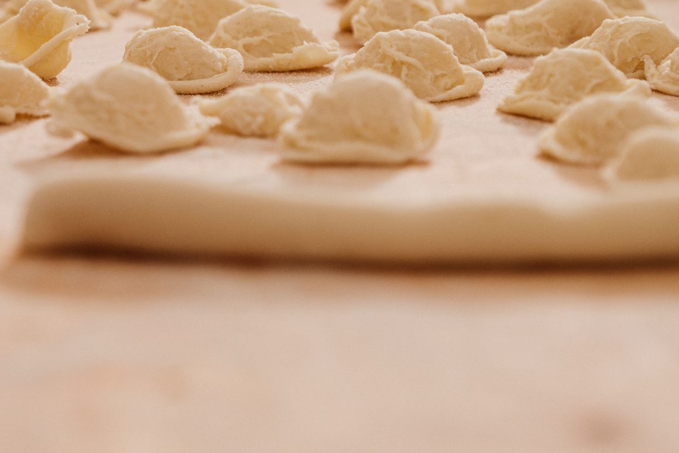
Q1. Length of the raw pasta dough piece seen at 127,111 (longest side)? I need it in meters.
A1. 0.025

